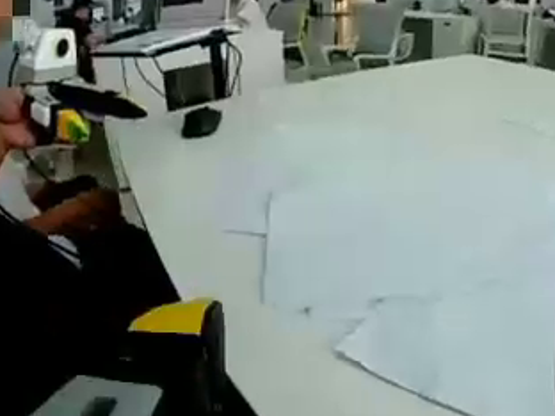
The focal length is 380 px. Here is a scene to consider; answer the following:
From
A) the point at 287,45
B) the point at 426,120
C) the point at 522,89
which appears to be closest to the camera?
the point at 426,120

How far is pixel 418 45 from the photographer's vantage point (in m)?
3.415

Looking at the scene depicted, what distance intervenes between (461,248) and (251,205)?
217 mm

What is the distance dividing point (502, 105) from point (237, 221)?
22.09 inches

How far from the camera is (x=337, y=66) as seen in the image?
8.432 ft

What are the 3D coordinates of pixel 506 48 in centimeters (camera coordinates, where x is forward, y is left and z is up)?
(282.9, -213.2, 149.8)

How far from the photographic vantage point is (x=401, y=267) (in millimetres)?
290

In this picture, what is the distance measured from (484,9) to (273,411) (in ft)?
12.682

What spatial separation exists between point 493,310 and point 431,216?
0.133m

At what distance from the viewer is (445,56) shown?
10.770 ft

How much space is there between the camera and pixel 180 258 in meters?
0.335

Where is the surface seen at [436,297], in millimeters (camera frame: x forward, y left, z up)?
(254, -112, -70)

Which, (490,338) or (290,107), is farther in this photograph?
(290,107)

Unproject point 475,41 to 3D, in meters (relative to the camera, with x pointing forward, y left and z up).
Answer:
(3.112, -1.958, 1.674)

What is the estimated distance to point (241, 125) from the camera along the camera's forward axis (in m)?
0.638

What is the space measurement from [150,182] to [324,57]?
2.473 metres

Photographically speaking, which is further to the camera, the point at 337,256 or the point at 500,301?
the point at 337,256

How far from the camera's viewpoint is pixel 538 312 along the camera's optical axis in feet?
0.706

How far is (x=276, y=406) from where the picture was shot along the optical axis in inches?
7.95

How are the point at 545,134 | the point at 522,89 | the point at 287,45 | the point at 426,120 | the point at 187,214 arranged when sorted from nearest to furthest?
the point at 187,214 < the point at 545,134 < the point at 426,120 < the point at 522,89 < the point at 287,45

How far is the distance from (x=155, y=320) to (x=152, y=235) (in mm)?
279

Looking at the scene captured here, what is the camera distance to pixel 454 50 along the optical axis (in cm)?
319.6

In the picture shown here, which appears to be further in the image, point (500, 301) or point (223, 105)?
point (223, 105)
